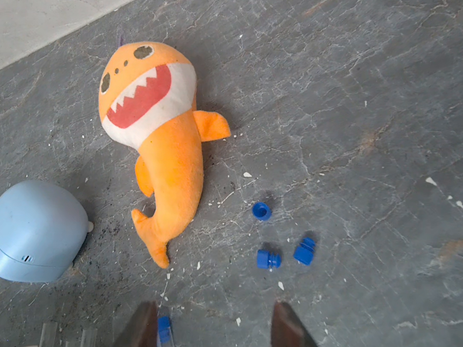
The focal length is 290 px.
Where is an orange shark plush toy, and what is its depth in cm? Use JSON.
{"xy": [150, 119], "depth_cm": 28.6}
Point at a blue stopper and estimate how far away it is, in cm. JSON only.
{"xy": [261, 211], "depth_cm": 27.7}
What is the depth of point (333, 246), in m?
0.255
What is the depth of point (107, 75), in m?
0.318
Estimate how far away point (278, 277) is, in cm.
26.4
